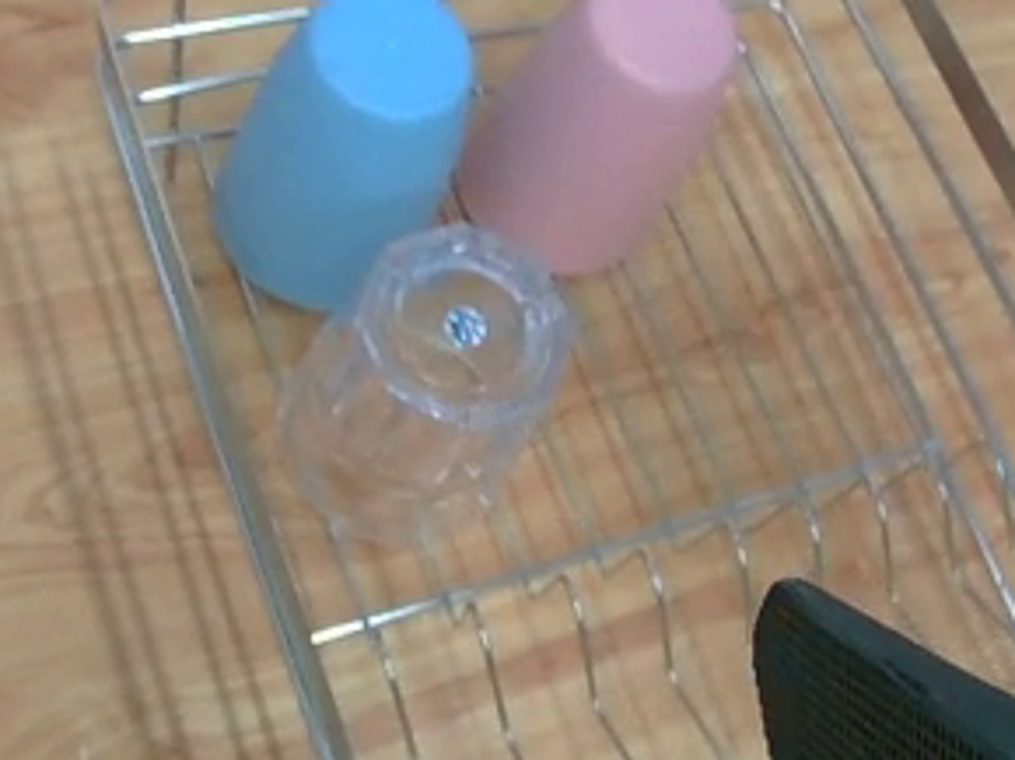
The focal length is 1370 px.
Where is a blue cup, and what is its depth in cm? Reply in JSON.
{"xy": [348, 141], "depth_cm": 41.0}
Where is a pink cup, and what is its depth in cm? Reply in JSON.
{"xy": [607, 110], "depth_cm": 44.4}
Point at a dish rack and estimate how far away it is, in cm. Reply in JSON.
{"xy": [855, 380], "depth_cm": 57.2}
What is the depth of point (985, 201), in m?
0.626
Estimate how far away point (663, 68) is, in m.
0.434
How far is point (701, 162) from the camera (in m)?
0.594
